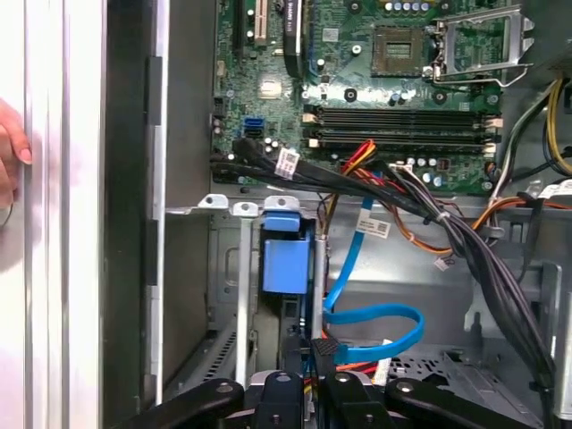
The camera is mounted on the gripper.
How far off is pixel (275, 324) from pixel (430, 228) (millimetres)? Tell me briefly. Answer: The distance is about 194 millimeters.
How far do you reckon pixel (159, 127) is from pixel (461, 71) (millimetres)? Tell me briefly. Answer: They're about 248 millimeters apart.
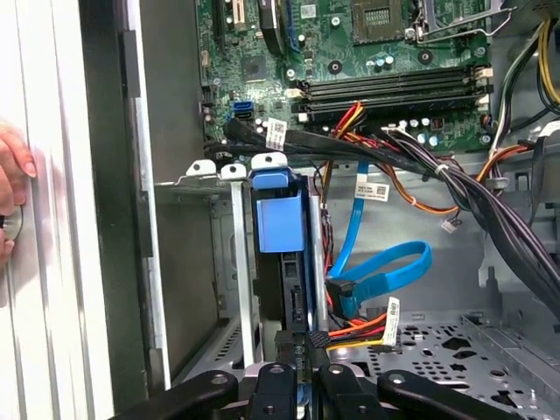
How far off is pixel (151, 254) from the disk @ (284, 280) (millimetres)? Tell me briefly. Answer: The distance is about 66 millimeters.
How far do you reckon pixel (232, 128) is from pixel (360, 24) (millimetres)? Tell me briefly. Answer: They're about 147 millimeters apart.
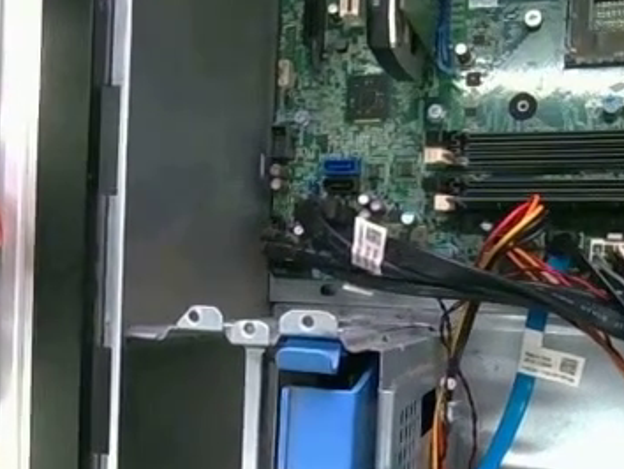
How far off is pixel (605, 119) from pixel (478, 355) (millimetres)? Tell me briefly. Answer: The distance is about 119 millimeters.
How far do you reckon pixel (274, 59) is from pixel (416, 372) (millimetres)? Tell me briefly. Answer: They're about 188 millimeters apart.
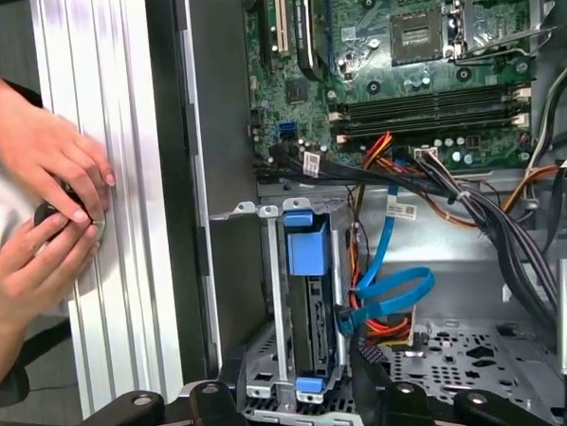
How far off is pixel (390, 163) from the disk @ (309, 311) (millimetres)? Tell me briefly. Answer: The distance is about 136 millimeters.
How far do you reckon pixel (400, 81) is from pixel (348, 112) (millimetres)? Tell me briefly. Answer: They're about 53 millimeters apart.
